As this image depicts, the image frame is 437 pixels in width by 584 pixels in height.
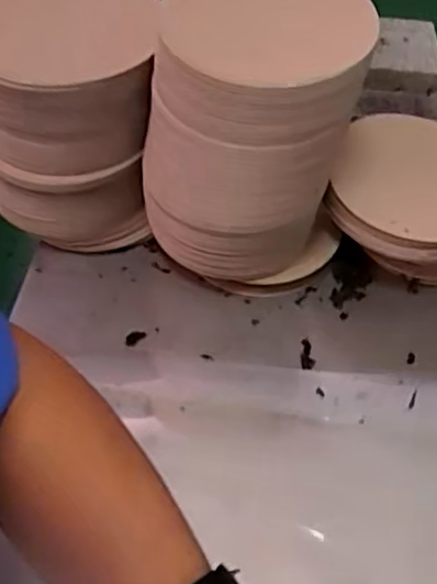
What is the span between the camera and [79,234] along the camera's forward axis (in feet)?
2.099

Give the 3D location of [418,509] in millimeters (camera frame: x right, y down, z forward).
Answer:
(143, 155, 499)

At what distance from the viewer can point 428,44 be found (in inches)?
29.43

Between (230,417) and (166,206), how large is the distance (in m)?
0.177

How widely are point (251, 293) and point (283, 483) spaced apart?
180 millimetres

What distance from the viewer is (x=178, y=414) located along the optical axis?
0.564m

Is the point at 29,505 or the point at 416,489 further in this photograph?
the point at 416,489

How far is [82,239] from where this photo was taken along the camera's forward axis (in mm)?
643

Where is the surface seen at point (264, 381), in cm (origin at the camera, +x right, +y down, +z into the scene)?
(3.8, 7.4, 59.0)

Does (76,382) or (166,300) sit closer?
(76,382)

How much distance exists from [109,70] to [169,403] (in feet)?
0.852

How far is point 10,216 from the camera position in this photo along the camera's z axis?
0.633 metres

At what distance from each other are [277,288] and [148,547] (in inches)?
12.96

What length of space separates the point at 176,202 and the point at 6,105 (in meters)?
0.148

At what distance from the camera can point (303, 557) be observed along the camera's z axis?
19.38 inches

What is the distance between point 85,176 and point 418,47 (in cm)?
40.6

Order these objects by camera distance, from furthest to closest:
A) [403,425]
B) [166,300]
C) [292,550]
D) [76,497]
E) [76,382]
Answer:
[166,300] > [403,425] > [292,550] > [76,382] > [76,497]

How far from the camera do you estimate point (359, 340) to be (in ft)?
2.033

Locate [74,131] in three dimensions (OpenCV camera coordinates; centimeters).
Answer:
(-11.3, -12.6, 55.1)

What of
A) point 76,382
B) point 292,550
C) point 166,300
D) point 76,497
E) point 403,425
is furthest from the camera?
point 166,300

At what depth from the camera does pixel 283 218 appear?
54.7 cm

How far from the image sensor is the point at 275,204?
0.534 metres

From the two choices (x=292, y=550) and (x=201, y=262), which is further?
(x=201, y=262)
